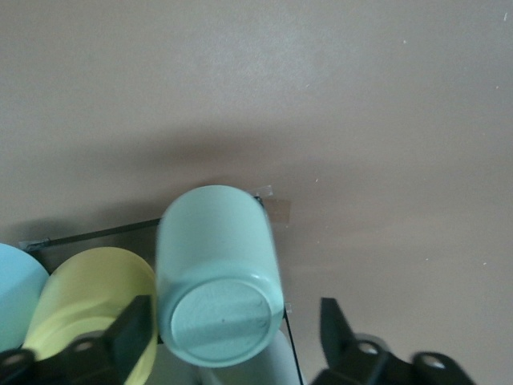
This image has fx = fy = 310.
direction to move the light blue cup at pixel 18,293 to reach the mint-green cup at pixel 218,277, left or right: right
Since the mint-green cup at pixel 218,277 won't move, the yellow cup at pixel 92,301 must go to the right in the image to meet it.
